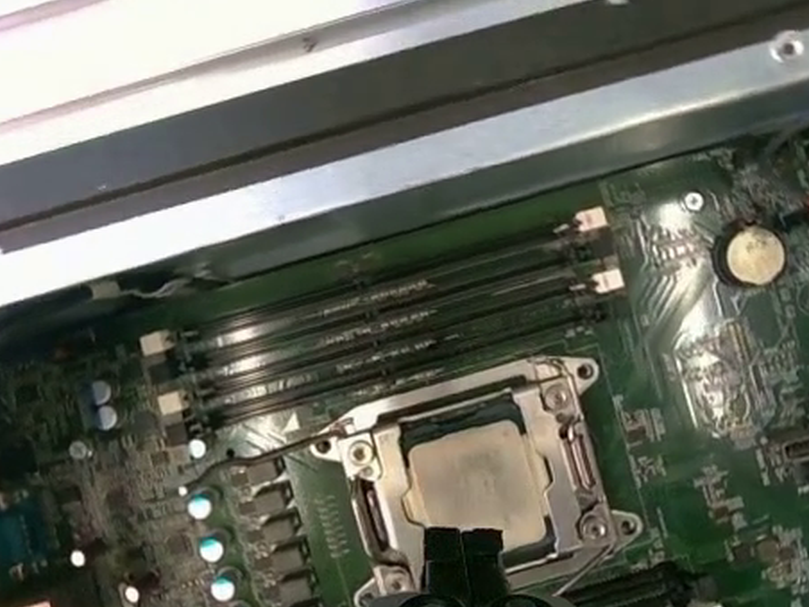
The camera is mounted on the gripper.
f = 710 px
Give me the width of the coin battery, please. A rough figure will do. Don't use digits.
twenty-four millimetres
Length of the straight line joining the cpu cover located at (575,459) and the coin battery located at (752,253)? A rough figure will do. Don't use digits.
ninety-two millimetres
